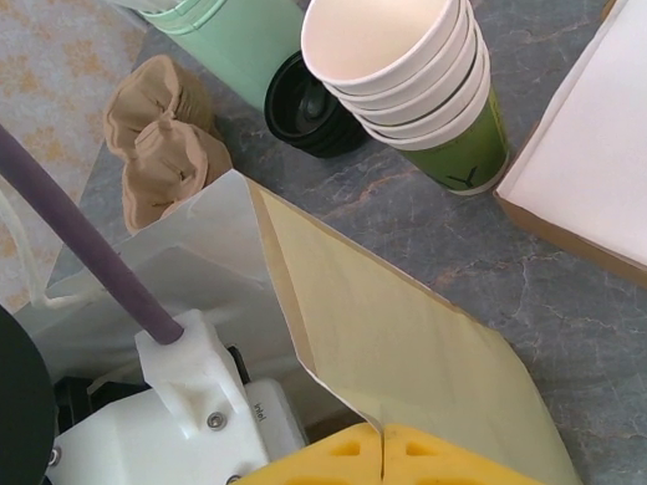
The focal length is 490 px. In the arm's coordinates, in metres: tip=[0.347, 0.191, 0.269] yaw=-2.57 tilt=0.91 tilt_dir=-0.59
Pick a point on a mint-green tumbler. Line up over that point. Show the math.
Mint-green tumbler: pixel (238, 23)
Going straight down, the gripper lands at: (572, 444)
Offset right in the picture: about -0.205 m
Offset up in the picture: about 0.329 m
Picture right, in the arm's axes = (cos(yaw), sin(yaw)) = (cos(-2.57), sin(-2.57)) = (-0.841, -0.541)
Picture up, in the arm's axes = (-sin(yaw), cos(yaw)) = (0.541, -0.841)
Move = offset right * picture right + offset up * picture up = -0.205 * (-0.841, -0.541) + 0.329 * (0.541, -0.841) = (0.350, -0.166) m
Target = tip + move = (0.347, 0.191) + (0.350, -0.166) = (0.697, 0.025) m
Distance to move = sqrt(0.350^2 + (-0.166)^2) = 0.387 m
Lined up already (within 0.02 m)? 0.387 >= 0.02, so no
